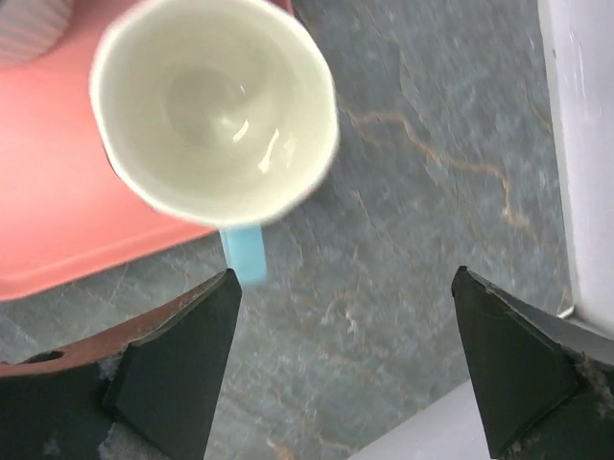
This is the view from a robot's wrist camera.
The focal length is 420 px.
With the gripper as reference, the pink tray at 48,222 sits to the left.
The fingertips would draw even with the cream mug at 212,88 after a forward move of 135 millimetres.
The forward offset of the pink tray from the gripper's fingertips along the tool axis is 67 millimetres.
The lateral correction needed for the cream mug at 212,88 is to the left.
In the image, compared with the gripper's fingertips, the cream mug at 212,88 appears higher.
